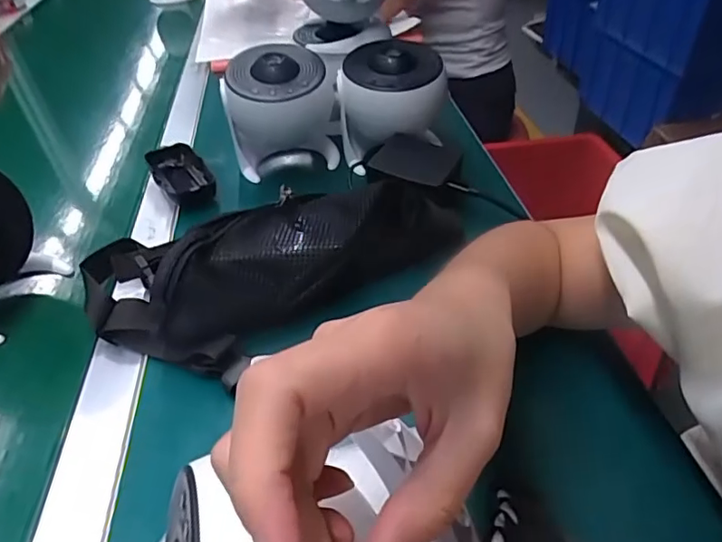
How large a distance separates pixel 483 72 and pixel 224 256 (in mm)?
917

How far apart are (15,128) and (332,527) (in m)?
1.485

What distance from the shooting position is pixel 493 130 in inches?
55.35

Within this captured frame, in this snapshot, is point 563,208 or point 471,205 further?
point 563,208

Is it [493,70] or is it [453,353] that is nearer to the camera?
[453,353]

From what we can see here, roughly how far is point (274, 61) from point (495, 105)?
2.902 feet

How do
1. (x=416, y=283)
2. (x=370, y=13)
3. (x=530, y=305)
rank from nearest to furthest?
(x=530, y=305) → (x=416, y=283) → (x=370, y=13)

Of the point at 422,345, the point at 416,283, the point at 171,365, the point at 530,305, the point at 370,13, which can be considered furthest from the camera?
the point at 370,13

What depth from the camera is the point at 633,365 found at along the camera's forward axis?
39.5 centimetres

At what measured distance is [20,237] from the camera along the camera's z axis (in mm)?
453

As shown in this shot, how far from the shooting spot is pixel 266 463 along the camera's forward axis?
112 millimetres

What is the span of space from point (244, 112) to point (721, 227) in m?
0.443

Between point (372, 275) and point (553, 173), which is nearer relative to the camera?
point (372, 275)

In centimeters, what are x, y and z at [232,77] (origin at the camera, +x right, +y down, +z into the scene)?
(-13.1, -19.8, 54.3)

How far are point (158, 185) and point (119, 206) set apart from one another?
109mm

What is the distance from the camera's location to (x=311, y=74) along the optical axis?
553 millimetres

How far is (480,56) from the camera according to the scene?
110.5 cm

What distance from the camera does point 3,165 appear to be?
4.217 ft

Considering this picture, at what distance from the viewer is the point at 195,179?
0.603 metres

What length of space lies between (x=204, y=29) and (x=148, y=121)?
0.334 meters

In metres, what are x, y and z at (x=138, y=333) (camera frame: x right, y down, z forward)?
(-0.167, 0.047, 0.402)

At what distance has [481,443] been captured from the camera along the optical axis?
15.2cm

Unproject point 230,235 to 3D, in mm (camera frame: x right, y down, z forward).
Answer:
(-102, -28, 417)
